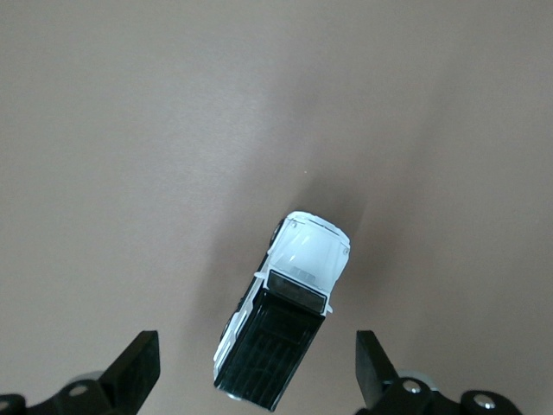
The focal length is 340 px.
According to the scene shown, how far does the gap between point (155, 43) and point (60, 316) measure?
0.204 meters

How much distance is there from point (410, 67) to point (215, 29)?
0.450ft

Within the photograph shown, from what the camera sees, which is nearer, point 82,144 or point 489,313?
point 82,144

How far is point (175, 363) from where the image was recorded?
249 millimetres

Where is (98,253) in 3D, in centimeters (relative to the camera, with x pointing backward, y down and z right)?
(-23.7, 3.0, -12.8)

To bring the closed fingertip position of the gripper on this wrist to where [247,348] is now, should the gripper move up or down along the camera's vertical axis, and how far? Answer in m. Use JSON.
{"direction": "down", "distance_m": 0.020}

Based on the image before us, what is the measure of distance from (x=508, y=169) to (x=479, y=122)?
0.137ft

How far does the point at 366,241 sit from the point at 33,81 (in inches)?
10.03

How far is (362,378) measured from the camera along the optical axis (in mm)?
136

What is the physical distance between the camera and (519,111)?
0.786 feet

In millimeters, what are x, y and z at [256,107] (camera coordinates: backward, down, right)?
(-231, -72, -16)

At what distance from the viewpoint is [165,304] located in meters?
0.243

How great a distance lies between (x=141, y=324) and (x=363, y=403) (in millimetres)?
180

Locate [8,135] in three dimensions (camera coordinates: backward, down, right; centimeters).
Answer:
(-22.5, -5.2, -18.4)

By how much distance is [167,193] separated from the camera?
0.771 ft

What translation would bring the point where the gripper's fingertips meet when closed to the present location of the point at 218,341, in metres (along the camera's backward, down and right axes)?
(-0.085, 0.035, -0.035)

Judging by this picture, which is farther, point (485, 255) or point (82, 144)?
point (485, 255)

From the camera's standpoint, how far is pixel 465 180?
243mm

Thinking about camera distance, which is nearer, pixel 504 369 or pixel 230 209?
pixel 230 209

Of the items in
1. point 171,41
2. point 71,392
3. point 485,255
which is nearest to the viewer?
point 71,392

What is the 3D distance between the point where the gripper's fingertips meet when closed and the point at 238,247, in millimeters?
88

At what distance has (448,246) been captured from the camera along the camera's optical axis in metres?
0.248

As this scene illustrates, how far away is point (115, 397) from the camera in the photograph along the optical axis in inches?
4.43

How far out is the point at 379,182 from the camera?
0.241 meters

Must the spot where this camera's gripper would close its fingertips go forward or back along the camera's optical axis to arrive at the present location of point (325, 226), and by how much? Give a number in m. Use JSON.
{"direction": "forward", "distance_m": 0.053}

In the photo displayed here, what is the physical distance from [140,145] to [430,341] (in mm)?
259

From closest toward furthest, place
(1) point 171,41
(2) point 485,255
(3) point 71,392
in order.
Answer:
(3) point 71,392 → (1) point 171,41 → (2) point 485,255
